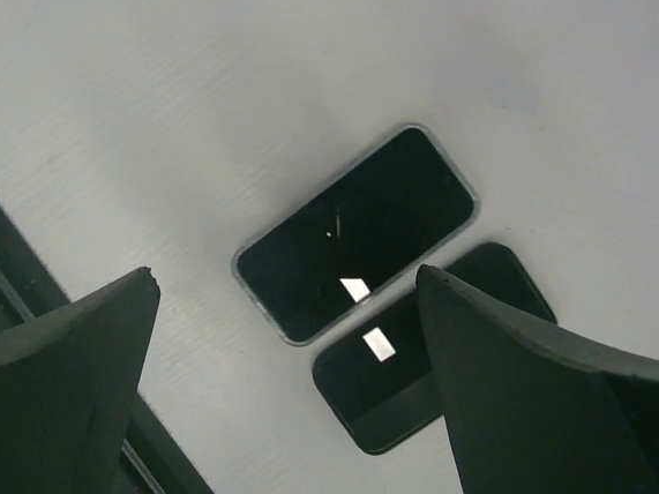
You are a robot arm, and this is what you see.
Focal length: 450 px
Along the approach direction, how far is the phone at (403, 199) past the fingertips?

~106 millimeters

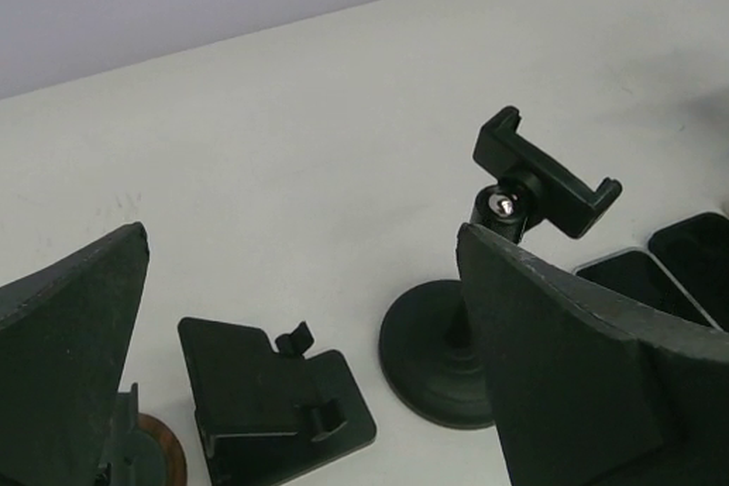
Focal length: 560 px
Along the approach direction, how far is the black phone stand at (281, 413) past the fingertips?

~8 millimeters

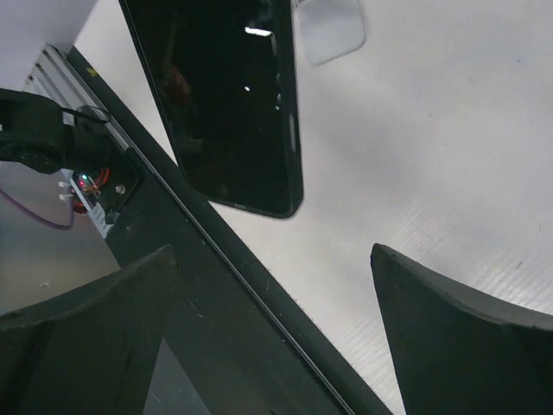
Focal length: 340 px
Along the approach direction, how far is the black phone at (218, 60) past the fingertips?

~53 millimeters

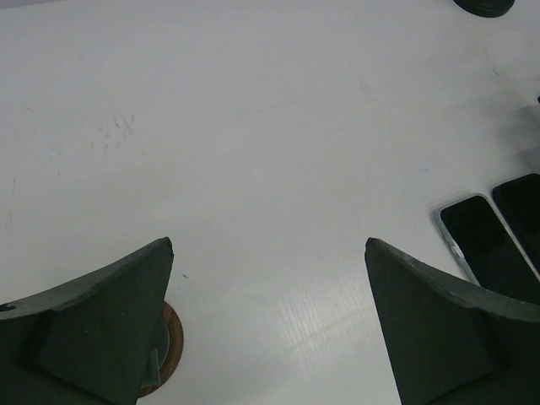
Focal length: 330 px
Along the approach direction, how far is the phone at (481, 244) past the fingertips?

~125 millimeters

